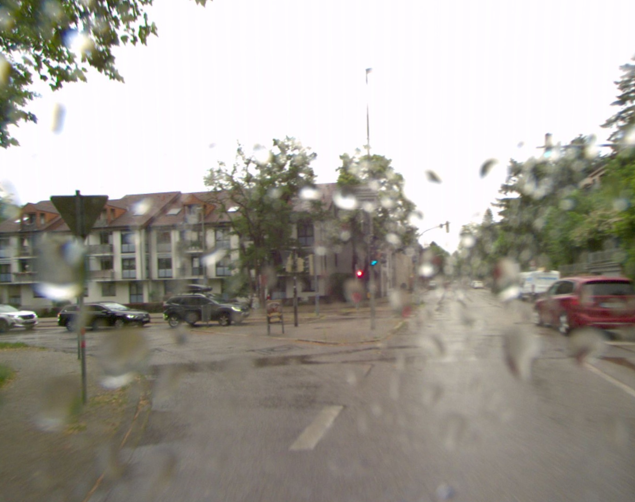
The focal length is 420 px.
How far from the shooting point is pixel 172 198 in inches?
2024

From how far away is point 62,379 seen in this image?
9.86 meters

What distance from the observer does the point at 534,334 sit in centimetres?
1216

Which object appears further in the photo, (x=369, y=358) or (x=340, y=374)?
(x=369, y=358)

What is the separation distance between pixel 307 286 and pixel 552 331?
106ft

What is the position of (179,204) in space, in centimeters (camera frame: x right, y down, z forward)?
(-1537, -510, 5120)

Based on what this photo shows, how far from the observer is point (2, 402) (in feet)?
25.8

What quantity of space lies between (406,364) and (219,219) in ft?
128

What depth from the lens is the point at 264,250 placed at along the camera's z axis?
3579cm

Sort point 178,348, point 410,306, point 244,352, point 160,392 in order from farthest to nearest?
1. point 410,306
2. point 178,348
3. point 244,352
4. point 160,392

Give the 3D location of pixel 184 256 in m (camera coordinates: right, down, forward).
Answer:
(-13.72, 0.75, 46.86)

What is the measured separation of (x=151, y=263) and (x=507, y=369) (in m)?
44.8

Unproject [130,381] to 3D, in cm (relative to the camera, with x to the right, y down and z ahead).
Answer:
(-385, 277, 914)

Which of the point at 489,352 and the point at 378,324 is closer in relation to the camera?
the point at 489,352

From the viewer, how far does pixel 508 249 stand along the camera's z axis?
4900 cm

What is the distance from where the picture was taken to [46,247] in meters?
50.0

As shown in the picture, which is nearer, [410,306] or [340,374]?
[340,374]

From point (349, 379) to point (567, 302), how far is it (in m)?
6.65

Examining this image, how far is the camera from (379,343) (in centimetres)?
1228

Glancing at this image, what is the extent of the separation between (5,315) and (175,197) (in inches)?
1111

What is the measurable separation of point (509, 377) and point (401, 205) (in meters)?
37.8

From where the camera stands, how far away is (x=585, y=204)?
35028 millimetres

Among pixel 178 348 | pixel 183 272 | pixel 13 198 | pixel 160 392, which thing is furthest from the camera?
pixel 13 198
